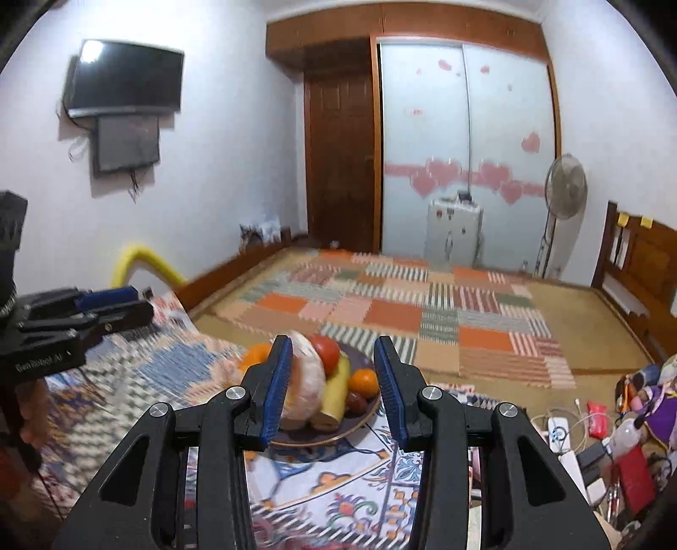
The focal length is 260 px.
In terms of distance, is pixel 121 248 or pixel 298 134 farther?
pixel 298 134

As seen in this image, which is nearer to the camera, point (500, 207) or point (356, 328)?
point (356, 328)

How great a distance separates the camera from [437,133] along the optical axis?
65.97 inches

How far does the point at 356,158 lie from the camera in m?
2.53

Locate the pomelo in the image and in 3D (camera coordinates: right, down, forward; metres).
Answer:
[305, 381], at (-0.024, 0.094, 0.232)

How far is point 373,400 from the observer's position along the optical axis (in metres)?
0.28

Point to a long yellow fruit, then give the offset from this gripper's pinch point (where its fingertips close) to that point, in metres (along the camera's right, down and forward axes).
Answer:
(337, 389), offset (0.006, 0.083, 0.143)

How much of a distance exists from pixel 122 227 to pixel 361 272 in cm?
126.6

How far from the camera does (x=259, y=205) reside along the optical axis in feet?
7.34

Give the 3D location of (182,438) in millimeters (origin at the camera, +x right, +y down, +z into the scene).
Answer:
(-47, 50, 62)

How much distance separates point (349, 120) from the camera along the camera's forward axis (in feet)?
7.83

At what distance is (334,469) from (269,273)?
1.05 meters

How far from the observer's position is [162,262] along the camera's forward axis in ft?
4.29

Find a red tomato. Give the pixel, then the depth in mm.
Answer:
(327, 351), 285 mm

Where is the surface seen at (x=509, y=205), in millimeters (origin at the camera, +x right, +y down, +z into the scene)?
(1408, -594, 1650)

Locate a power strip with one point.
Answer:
(559,432)

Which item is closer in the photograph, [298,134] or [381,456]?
[381,456]

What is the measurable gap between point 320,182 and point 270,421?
294.1 cm

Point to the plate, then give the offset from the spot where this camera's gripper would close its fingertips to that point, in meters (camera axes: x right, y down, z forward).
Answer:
[339,432], offset (0.008, 0.118, 0.108)

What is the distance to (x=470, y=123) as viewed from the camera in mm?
1536

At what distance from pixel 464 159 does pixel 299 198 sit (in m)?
1.88

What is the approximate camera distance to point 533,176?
1.48m
